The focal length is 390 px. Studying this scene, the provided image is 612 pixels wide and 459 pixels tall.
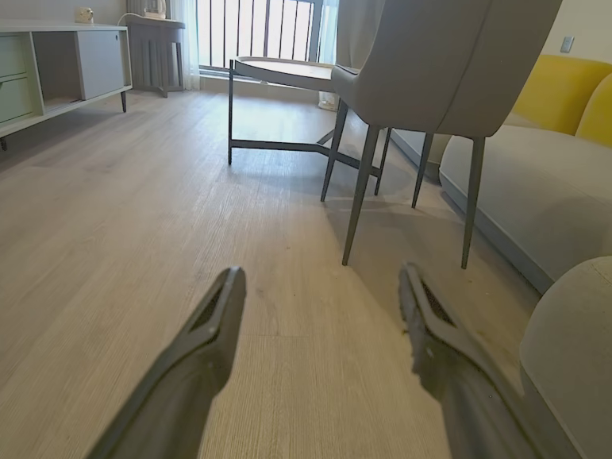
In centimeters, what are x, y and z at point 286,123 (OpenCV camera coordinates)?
(-13.1, -73.8, 269.2)

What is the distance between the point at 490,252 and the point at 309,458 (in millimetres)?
972

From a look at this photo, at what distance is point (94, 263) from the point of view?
3.511 ft

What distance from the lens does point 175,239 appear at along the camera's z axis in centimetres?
121.7

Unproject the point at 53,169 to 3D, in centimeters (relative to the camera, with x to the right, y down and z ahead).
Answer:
(-102.6, -24.5, 162.5)

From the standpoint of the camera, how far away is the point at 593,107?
167.4cm

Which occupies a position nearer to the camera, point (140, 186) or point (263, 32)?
point (140, 186)

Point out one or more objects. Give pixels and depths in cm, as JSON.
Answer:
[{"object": "grey chair", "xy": [444, 41], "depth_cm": 85.5}]

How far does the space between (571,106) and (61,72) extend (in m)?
2.47

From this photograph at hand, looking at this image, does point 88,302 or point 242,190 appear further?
point 242,190

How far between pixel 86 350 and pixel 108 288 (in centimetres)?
20.7

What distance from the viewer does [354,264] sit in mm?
1161

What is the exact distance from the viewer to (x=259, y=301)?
0.98 meters

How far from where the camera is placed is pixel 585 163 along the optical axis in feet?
3.60

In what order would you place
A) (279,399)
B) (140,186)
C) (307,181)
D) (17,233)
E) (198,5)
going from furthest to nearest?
1. (198,5)
2. (307,181)
3. (140,186)
4. (17,233)
5. (279,399)

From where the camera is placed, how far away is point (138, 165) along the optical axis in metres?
1.75

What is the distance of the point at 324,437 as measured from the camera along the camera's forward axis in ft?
2.17

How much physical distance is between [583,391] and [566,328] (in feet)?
0.31
